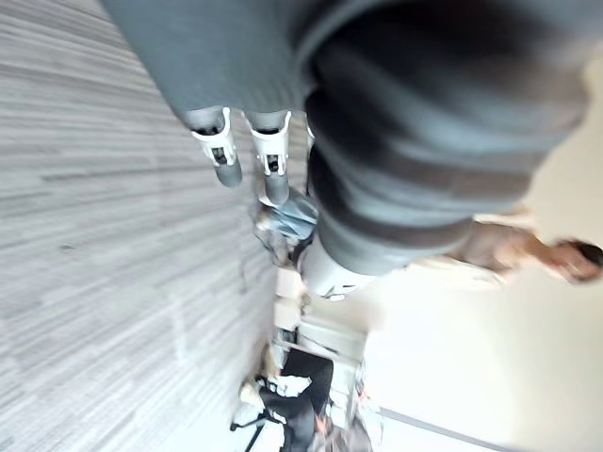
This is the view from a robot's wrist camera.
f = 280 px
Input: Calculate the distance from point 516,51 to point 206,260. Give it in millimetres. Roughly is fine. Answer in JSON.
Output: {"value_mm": 1285}
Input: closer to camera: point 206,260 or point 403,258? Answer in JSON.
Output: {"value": "point 403,258"}
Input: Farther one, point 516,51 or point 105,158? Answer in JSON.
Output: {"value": "point 105,158"}
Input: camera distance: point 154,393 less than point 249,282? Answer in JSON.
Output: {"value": true}
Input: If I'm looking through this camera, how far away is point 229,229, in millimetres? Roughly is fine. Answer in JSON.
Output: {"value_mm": 1353}
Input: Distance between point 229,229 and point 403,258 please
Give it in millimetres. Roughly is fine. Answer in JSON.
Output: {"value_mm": 1291}
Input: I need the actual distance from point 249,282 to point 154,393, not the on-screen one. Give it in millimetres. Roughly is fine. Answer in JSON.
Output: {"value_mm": 693}
